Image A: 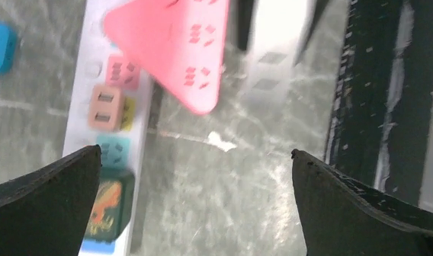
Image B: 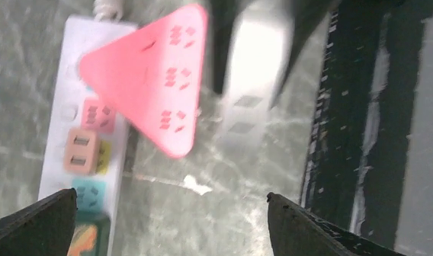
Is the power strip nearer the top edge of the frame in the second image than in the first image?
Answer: No.
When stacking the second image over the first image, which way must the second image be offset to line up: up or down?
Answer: Up.
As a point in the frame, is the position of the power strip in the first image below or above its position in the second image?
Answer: Above.
